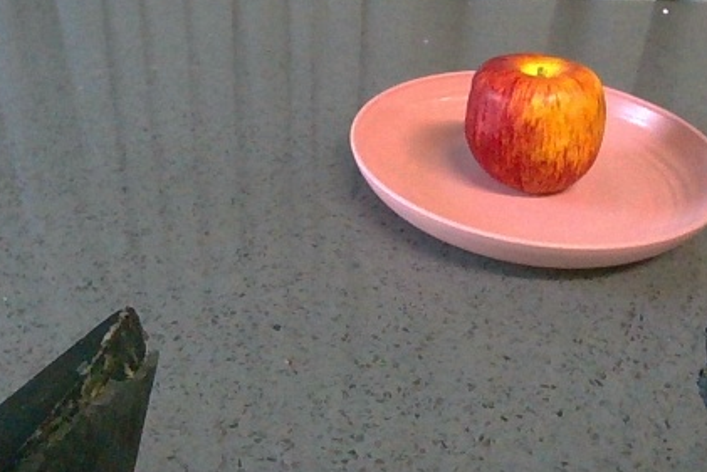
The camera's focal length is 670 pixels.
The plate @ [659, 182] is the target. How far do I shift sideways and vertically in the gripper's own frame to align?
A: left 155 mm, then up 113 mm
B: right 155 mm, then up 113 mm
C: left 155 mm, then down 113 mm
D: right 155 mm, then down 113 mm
D
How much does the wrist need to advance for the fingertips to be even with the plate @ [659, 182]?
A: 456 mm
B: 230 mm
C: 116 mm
B
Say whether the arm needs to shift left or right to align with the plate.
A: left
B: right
B
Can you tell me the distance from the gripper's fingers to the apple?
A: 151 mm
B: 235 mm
B
